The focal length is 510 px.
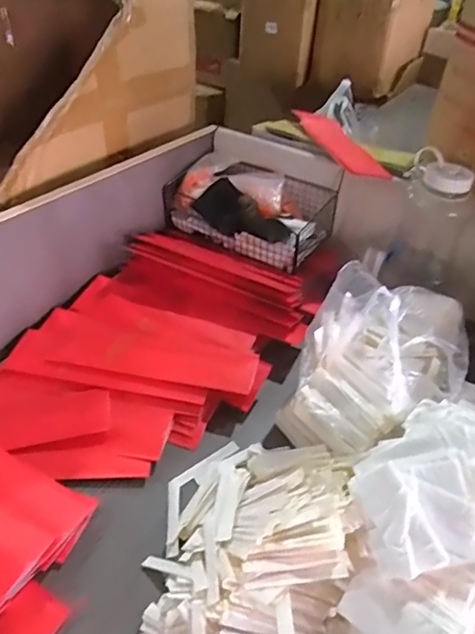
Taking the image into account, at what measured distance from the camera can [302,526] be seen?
1.540 feet

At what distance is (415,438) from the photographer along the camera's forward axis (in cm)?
51.4

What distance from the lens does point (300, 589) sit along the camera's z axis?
1.547 feet

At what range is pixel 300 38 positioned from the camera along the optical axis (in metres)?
1.742

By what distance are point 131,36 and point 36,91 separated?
0.366 metres

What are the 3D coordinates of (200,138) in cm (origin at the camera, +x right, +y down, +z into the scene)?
(-6.6, -32.2, 91.7)

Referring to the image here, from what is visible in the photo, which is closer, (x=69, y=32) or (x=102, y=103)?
(x=102, y=103)

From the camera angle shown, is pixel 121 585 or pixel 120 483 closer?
pixel 121 585

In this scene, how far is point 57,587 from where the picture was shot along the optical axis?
1.611 ft

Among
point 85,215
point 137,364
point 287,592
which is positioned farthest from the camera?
point 85,215

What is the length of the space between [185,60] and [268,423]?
67.0 centimetres

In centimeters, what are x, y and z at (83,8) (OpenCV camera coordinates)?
(-31.1, -62.2, 102.3)

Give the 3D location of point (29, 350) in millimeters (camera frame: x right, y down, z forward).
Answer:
(-291, 47, 710)

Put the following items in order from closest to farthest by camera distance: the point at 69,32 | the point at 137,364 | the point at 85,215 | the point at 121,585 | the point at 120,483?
the point at 121,585
the point at 120,483
the point at 137,364
the point at 85,215
the point at 69,32

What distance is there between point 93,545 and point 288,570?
0.209 metres

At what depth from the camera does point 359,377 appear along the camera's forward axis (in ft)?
1.947

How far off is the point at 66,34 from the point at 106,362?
0.750 m

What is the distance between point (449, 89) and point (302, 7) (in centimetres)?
113.1

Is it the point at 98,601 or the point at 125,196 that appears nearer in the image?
the point at 98,601

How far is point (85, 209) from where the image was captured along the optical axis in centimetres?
75.3

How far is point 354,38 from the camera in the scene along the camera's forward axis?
5.644ft

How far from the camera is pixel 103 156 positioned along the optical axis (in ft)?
2.732

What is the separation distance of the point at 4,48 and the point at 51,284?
1.780ft
